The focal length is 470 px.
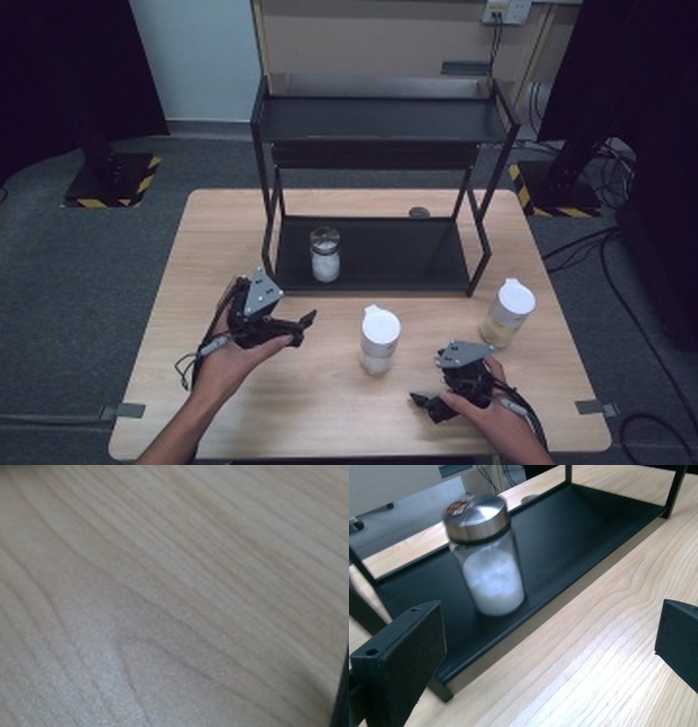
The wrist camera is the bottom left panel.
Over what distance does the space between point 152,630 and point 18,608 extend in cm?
2.8

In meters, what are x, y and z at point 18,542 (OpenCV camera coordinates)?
(-0.035, -0.012, 0.102)

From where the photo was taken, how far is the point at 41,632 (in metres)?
0.093

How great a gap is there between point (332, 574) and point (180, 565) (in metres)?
0.034

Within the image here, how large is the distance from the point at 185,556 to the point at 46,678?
4.2cm

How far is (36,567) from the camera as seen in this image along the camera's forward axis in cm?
10.0

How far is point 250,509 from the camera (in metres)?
0.120

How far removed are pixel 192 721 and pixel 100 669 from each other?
2.0cm

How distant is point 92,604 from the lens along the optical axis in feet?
0.324

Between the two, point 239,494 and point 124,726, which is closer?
point 124,726

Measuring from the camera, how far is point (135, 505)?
114mm

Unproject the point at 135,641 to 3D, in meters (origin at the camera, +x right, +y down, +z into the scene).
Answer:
(-0.008, 0.009, 0.097)

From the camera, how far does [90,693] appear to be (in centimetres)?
8.9

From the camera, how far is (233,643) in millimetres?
102

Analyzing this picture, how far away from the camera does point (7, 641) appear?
0.296ft

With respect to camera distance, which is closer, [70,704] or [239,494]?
[70,704]

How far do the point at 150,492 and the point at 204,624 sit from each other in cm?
3.6

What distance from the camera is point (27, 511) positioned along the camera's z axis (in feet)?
0.351

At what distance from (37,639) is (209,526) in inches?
1.91

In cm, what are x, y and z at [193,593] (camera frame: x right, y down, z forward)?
(0.4, 0.0, 10.6)
